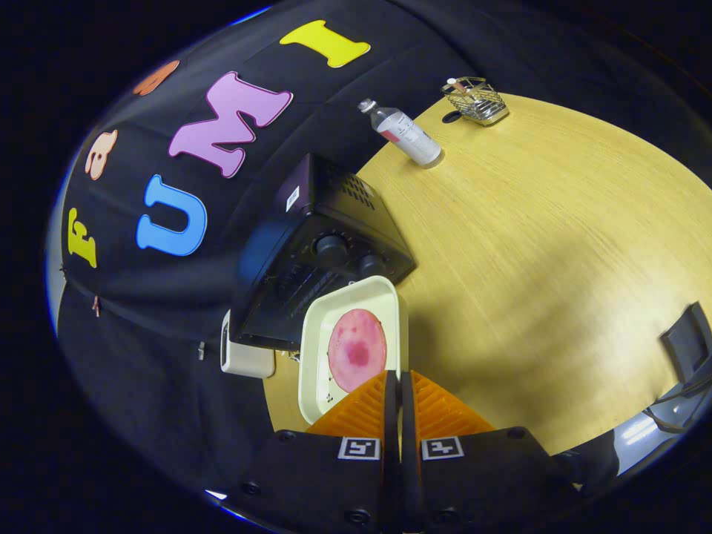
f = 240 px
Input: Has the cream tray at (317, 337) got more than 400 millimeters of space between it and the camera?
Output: no
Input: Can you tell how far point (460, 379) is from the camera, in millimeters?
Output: Its depth is about 236 millimeters.
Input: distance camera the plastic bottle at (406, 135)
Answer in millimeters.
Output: Estimated at 346 millimeters.
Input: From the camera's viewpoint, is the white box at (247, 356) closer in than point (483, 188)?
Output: no
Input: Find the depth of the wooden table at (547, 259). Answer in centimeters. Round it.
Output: About 20 centimeters from the camera.
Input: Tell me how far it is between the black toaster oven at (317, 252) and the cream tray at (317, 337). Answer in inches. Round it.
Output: They're about 4 inches apart.
